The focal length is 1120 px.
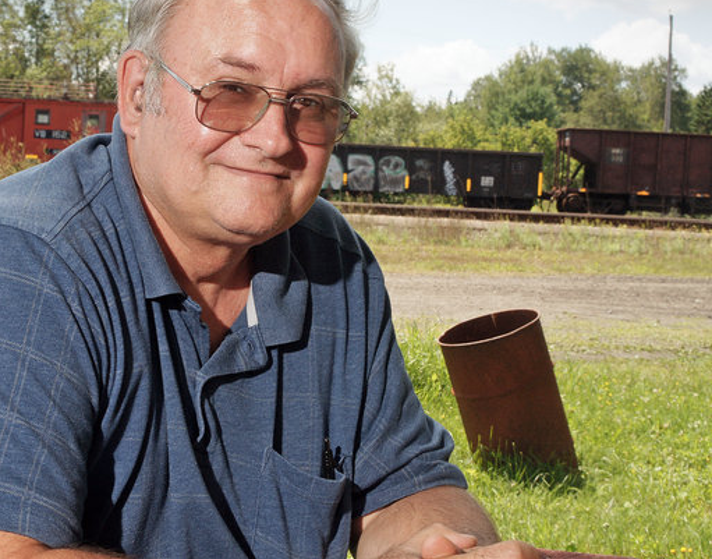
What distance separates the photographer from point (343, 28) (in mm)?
2233

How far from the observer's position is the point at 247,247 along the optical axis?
7.05ft

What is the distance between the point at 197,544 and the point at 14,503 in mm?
421

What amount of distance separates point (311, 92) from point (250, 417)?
2.03 feet

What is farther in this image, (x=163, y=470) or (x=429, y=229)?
(x=429, y=229)

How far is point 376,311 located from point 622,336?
9443mm

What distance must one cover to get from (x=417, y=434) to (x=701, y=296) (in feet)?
45.3

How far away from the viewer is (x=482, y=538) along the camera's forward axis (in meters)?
2.17

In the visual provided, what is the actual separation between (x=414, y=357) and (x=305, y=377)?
5670 millimetres

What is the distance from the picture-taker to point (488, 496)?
534cm

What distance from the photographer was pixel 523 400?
5533 millimetres

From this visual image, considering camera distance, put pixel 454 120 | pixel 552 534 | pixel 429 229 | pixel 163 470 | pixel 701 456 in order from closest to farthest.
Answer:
pixel 163 470, pixel 552 534, pixel 701 456, pixel 429 229, pixel 454 120

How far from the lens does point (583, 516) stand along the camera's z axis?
500 cm

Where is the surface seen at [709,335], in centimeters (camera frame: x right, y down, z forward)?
(372, 59, 1186)

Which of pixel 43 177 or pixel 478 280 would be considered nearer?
pixel 43 177

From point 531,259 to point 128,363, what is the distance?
17.2 meters

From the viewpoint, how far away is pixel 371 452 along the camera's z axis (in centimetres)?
224

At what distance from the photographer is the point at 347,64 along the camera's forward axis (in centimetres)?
229

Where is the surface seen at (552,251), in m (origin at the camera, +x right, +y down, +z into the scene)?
(3.49, -0.49, 20.00)

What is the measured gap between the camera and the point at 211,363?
196cm

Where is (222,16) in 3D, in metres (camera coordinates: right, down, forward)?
(-0.24, -0.48, 2.05)

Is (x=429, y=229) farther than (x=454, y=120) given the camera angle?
No

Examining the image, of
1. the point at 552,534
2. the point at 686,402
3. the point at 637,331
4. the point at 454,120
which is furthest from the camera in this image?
the point at 454,120
